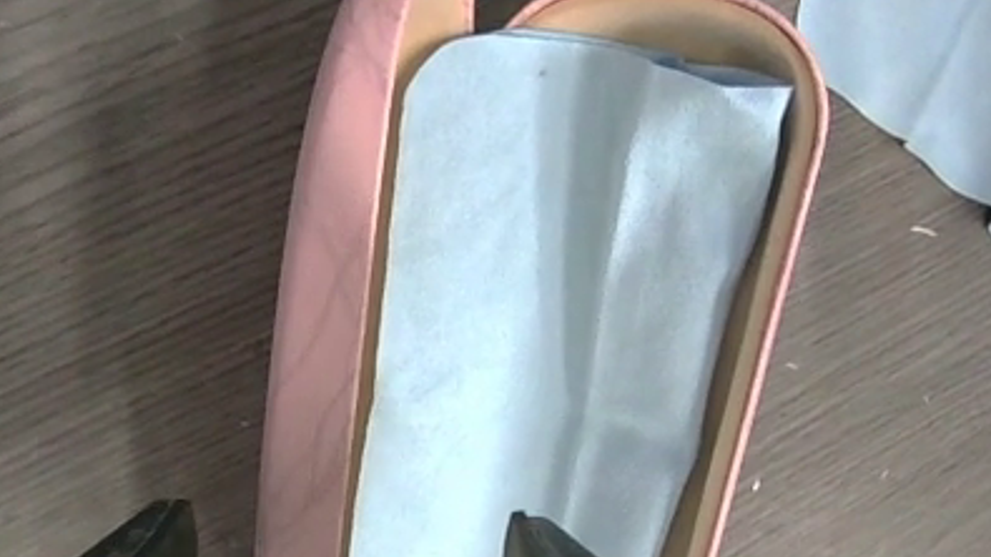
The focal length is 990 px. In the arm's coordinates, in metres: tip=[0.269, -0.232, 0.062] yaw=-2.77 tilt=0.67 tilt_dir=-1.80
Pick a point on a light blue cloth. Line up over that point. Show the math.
Light blue cloth: at (979, 6)
Where the gripper would land: (344, 525)
Offset right in the image ~ 0.180 m
Offset up in the image ~ 0.080 m
Image right, in the arm's axes = (cos(yaw), sin(yaw)) = (cos(-2.77), sin(-2.77)) = (-0.932, -0.363)
Image up, in the arm's axes = (-sin(yaw), cos(yaw)) = (0.363, -0.932)
Move = offset right * image right + offset up * image up = 0.180 * (-0.932, -0.363) + 0.080 * (0.363, -0.932) = (-0.139, -0.140) m
Target = tip + move = (0.269, -0.232) + (-0.139, -0.140) = (0.130, -0.372) m
Length of the move = sqrt((-0.139)**2 + (-0.140)**2) = 0.197 m
Already lined up (within 0.02 m)? 0.197 >= 0.02, so no
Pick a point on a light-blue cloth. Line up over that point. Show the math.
Light-blue cloth: at (585, 181)
Where the gripper would land: (344, 525)
Offset right in the image ~ 0.059 m
Offset up in the image ~ 0.046 m
Image right, in the arm's axes = (cos(yaw), sin(yaw)) = (cos(-2.77), sin(-2.77)) = (-0.932, -0.363)
Image up, in the arm's axes = (-sin(yaw), cos(yaw)) = (0.363, -0.932)
Move = offset right * image right + offset up * image up = 0.059 * (-0.932, -0.363) + 0.046 * (0.363, -0.932) = (-0.038, -0.064) m
Target = tip + move = (0.269, -0.232) + (-0.038, -0.064) = (0.231, -0.296) m
Length of the move = sqrt((-0.038)**2 + (-0.064)**2) = 0.074 m
Already lined up (within 0.02 m)? 0.074 >= 0.02, so no
